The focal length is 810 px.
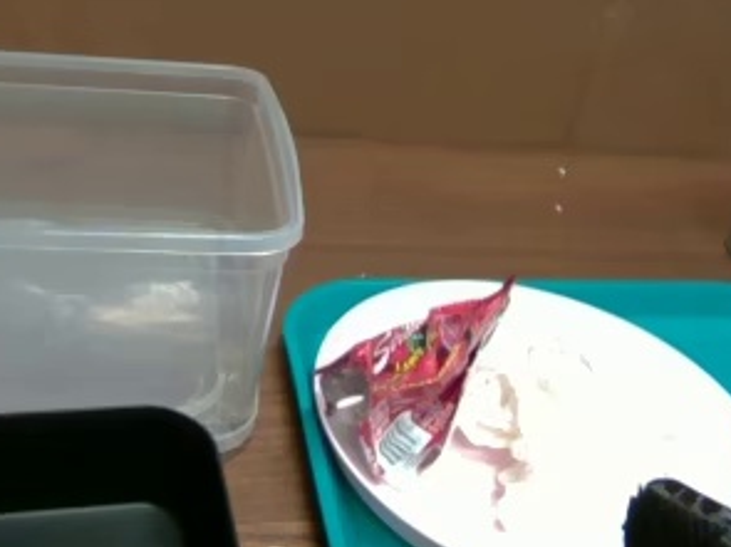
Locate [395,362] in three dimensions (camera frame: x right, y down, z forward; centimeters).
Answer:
(1.0, 3.4, 32.3)

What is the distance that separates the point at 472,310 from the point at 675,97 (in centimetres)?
37.7

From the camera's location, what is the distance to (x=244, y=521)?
1.001 feet

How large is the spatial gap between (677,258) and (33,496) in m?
0.421

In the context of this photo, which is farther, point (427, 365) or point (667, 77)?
point (667, 77)

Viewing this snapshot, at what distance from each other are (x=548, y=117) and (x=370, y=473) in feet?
1.375

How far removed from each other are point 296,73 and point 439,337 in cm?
31.4

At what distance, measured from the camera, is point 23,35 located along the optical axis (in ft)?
1.755

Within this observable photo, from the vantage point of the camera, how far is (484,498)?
32.8 centimetres

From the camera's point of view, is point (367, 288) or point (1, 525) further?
point (367, 288)

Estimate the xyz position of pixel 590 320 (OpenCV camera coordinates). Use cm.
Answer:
(10.9, 2.2, 41.9)

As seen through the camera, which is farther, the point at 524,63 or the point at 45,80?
the point at 524,63

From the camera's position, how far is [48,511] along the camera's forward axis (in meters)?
0.287

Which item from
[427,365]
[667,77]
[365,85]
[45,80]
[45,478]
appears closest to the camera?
[45,478]

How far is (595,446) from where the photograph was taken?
0.365 meters

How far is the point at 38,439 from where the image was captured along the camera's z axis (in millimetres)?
273

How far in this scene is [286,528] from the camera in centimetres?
30.7

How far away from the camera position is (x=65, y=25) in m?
0.538

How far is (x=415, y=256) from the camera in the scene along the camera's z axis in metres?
0.492

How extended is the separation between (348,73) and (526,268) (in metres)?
0.209

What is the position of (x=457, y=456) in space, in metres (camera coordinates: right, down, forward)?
(0.036, 0.075, 0.345)

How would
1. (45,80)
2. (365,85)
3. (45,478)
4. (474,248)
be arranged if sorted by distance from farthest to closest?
(365,85)
(474,248)
(45,80)
(45,478)

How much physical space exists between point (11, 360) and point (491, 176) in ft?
1.316
